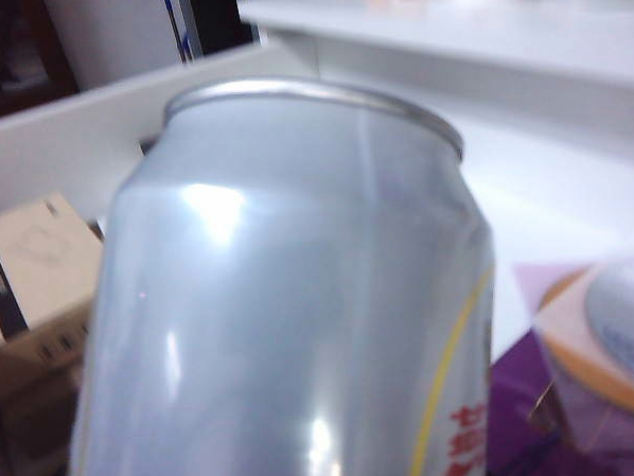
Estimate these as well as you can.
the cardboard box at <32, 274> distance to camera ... 29.6cm
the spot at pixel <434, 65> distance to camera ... 41.3cm
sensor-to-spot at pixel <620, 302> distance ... 29.1cm
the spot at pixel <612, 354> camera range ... 25.9cm
